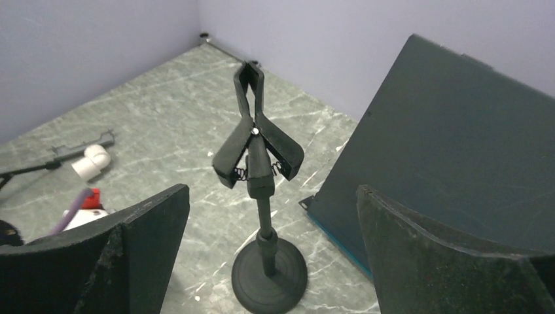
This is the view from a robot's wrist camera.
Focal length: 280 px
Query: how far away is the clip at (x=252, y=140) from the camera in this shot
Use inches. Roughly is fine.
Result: Its depth is about 6 in.
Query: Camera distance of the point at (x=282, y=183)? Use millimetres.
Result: 513 mm, roughly.
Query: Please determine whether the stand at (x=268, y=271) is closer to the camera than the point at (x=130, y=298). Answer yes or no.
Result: No
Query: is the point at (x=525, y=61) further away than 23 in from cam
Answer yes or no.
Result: No
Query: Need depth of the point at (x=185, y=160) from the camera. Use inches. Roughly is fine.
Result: Looks like 21 in.
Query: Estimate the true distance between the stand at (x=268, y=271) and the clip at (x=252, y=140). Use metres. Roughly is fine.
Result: ~0.27 m
